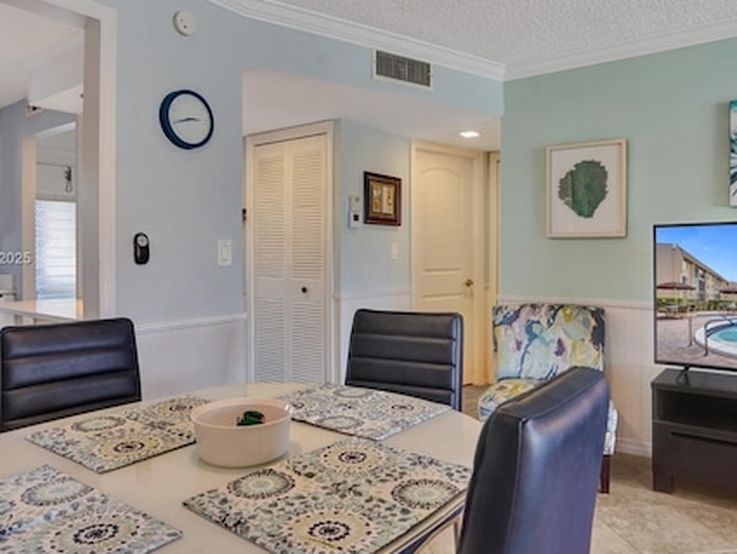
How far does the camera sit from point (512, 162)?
364 cm

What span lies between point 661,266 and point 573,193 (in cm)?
73

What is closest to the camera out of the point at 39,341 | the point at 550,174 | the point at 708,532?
the point at 39,341

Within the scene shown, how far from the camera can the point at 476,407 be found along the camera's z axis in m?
4.08

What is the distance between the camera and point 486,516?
70 centimetres

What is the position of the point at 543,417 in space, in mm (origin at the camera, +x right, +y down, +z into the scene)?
(217, 173, 699)

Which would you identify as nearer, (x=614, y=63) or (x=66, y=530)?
(x=66, y=530)

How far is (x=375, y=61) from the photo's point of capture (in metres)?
3.06

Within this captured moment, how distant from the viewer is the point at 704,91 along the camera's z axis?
9.73 feet

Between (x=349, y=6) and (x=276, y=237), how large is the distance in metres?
1.89

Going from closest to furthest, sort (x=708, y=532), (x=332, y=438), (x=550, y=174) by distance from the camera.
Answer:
(x=332, y=438)
(x=708, y=532)
(x=550, y=174)

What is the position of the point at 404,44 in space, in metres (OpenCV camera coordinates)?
(0.21, -1.33, 3.14)

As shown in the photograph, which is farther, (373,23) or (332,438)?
(373,23)

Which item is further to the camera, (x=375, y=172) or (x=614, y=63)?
(x=375, y=172)

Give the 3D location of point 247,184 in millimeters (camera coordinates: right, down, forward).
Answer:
(-968, -736, 4417)

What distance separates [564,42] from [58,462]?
3157 millimetres

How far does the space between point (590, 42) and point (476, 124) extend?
0.90 m

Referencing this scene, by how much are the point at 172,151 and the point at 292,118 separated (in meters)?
1.46

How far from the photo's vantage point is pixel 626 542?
2.28 meters

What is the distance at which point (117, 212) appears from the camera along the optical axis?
2.22 meters

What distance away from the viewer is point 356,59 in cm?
300

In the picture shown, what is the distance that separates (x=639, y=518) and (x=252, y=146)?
347 cm

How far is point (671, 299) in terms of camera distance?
282 cm
